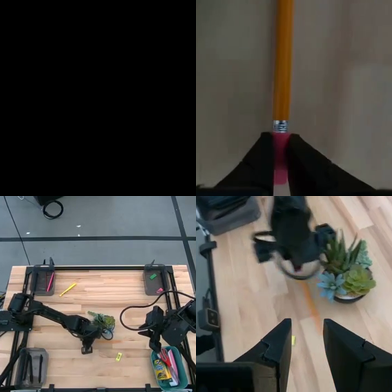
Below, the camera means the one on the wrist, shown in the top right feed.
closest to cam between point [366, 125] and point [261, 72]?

point [261, 72]

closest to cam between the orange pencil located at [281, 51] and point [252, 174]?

point [252, 174]

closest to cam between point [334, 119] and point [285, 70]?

point [285, 70]

